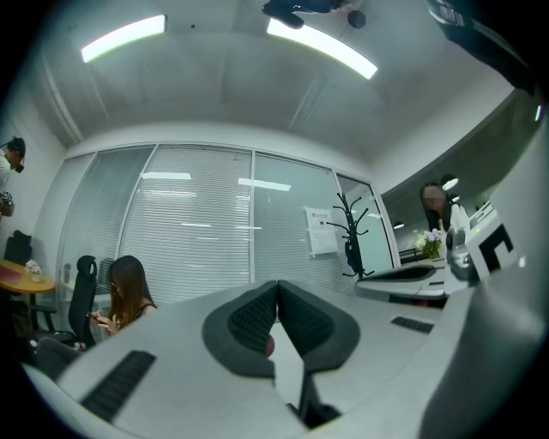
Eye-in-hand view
the point at (314, 275) depth (from camera) ... 101 cm
true distance the point at (377, 264) to the point at (220, 207) ... 193 cm
camera-to-point at (170, 167) distance ... 94 cm
